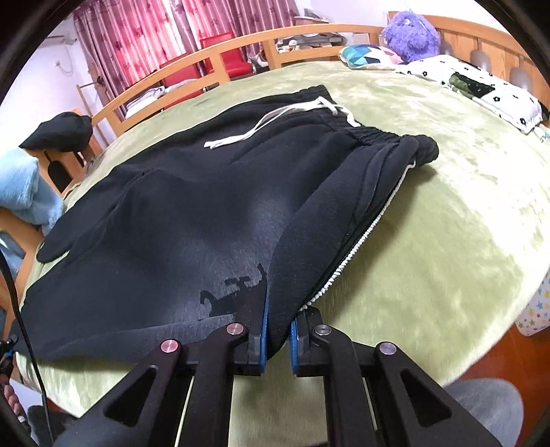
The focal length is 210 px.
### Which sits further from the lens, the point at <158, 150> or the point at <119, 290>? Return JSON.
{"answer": "point at <158, 150>"}

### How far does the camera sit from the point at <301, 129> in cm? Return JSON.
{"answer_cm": 25.9}

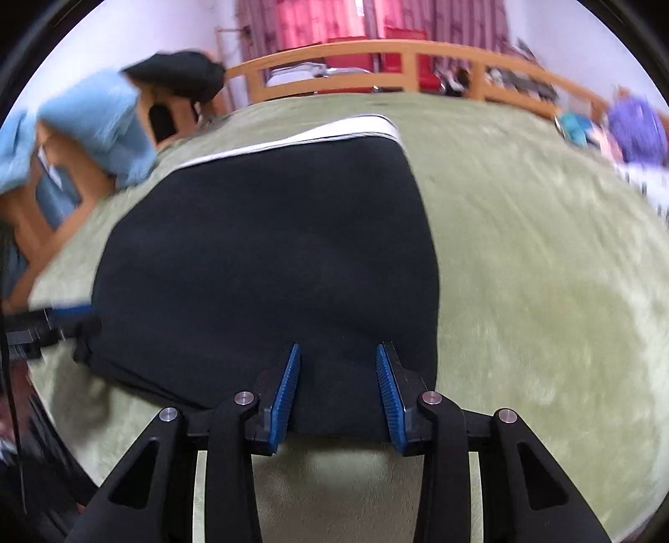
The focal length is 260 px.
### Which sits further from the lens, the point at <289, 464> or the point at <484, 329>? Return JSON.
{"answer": "point at <484, 329>"}

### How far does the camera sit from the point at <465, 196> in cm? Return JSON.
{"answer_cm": 27.1}

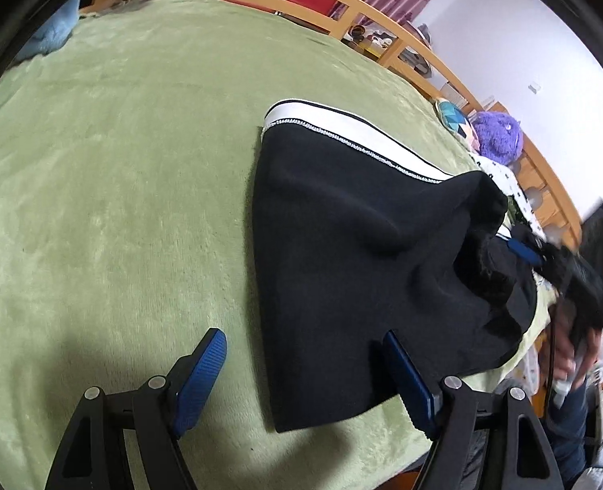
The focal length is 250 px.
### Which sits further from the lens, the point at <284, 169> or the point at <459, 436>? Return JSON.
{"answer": "point at <284, 169>"}

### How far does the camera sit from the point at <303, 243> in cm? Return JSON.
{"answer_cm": 13.3}

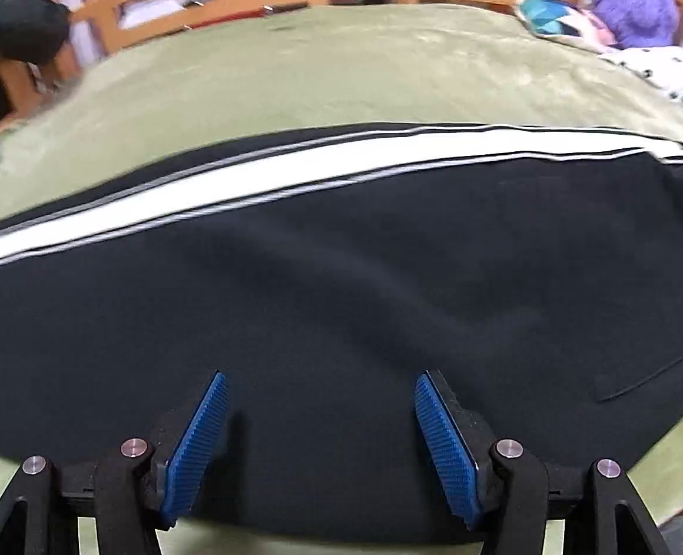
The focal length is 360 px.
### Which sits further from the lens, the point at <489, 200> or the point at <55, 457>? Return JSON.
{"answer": "point at <489, 200>"}

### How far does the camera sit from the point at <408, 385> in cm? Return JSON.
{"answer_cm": 14.2}

